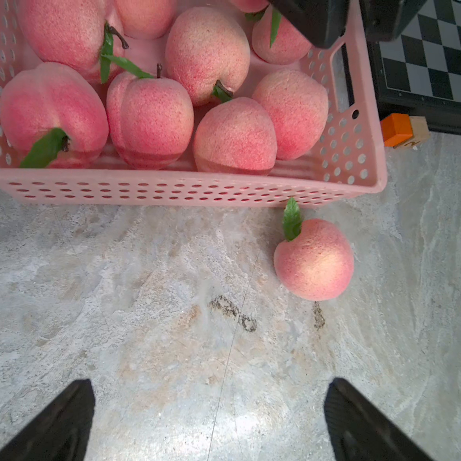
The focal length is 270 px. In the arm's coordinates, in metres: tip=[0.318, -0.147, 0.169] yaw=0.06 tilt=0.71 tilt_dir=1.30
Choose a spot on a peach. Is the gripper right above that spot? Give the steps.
Peach: at (289, 94)
Going straight down, the gripper lands at: (160, 331)
Error right in the picture ≈ 0.103 m
Error up in the picture ≈ 0.202 m
Picture right, in the arm's axes = (cos(yaw), sin(yaw)) = (cos(0.06), sin(0.06)) = (0.998, 0.060)
Picture up, in the arm's axes = (-sin(yaw), cos(yaw)) = (-0.060, 0.998)
Move = error right * picture right + error up * picture up = 0.103 * (0.998, 0.060) + 0.202 * (-0.060, 0.998) = (0.091, 0.208) m
New position = tip + move = (0.318, -0.147) + (0.091, 0.208) = (0.409, 0.061) m
Length of the move = sqrt(0.091^2 + 0.208^2) = 0.227 m
Lined up (within 0.02 m)? 0.227 >= 0.02, so no
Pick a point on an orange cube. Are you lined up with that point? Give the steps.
Orange cube: at (397, 125)
Going straight down, the gripper lands at: (160, 331)
Error right in the picture ≈ 0.290 m
Error up in the picture ≈ 0.232 m
Picture right, in the arm's axes = (cos(yaw), sin(yaw)) = (cos(0.06), sin(0.06)) = (0.998, 0.060)
Picture up, in the arm's axes = (-sin(yaw), cos(yaw)) = (-0.060, 0.998)
Move = error right * picture right + error up * picture up = 0.290 * (0.998, 0.060) + 0.232 * (-0.060, 0.998) = (0.275, 0.249) m
New position = tip + move = (0.318, -0.147) + (0.275, 0.249) = (0.593, 0.102) m
Length of the move = sqrt(0.275^2 + 0.249^2) = 0.371 m
Lined up (within 0.02 m)? 0.371 >= 0.02, so no
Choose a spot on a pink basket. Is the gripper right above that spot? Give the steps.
Pink basket: at (341, 169)
Going straight down, the gripper lands at: (160, 331)
Error right in the picture ≈ 0.183 m
Error up in the picture ≈ 0.154 m
Picture right, in the arm's axes = (cos(yaw), sin(yaw)) = (cos(0.06), sin(0.06)) = (0.998, 0.060)
Picture up, in the arm's axes = (-sin(yaw), cos(yaw)) = (-0.060, 0.998)
Move = error right * picture right + error up * picture up = 0.183 * (0.998, 0.060) + 0.154 * (-0.060, 0.998) = (0.173, 0.165) m
New position = tip + move = (0.318, -0.147) + (0.173, 0.165) = (0.491, 0.018) m
Length of the move = sqrt(0.173^2 + 0.165^2) = 0.239 m
Lined up (within 0.02 m)? 0.239 >= 0.02, so no
